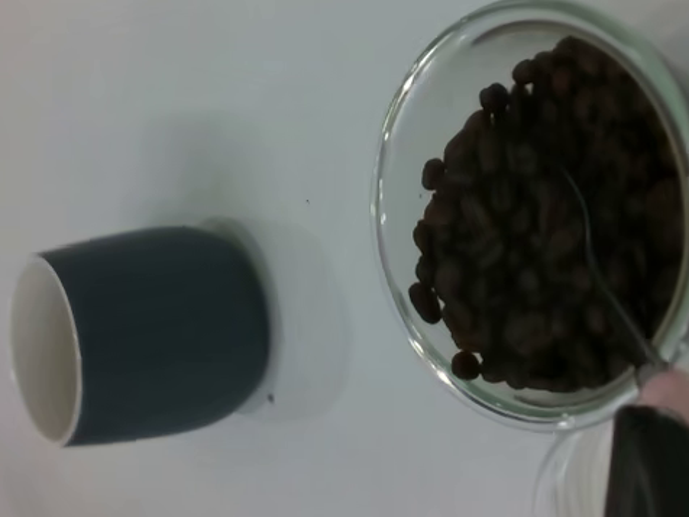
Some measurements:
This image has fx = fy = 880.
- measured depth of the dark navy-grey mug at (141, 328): 14 inches
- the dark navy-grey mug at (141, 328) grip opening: 4 inches
